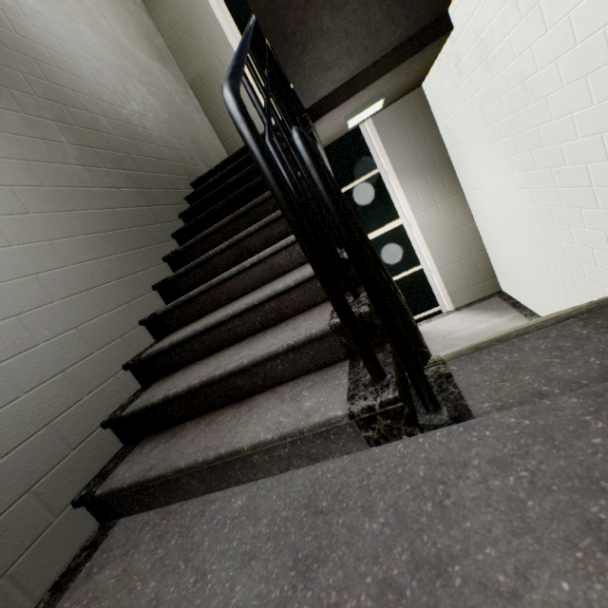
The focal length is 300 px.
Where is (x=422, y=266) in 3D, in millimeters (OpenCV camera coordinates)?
(2052, -651, 5273)

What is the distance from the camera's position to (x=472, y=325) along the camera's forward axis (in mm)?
4527

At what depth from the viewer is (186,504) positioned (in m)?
1.20

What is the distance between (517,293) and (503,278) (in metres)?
0.36

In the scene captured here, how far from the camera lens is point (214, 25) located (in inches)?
176

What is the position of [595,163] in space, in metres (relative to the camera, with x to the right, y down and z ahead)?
(1.85, -0.89, 1.94)

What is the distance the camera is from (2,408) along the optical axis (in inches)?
49.7

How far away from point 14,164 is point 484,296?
19.0 feet

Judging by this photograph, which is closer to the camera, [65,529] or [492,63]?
[65,529]

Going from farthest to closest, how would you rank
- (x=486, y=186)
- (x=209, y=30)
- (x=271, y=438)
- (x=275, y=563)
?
(x=209, y=30), (x=486, y=186), (x=271, y=438), (x=275, y=563)

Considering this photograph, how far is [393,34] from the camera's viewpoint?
266 centimetres

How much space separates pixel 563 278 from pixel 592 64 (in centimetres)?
194

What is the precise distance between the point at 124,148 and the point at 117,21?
2.22 metres

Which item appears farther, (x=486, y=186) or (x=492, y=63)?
(x=486, y=186)

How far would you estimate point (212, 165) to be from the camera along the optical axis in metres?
4.29

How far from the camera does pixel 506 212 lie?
138 inches

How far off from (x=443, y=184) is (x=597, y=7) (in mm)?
3271

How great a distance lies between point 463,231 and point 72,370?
17.0 feet

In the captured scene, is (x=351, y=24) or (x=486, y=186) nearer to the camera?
(x=351, y=24)

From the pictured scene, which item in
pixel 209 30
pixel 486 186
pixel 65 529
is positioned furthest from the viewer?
pixel 209 30

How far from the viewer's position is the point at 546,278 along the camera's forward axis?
3.30m

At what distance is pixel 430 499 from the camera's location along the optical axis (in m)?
0.74

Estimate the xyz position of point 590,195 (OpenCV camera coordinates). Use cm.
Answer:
(198, -75, 210)
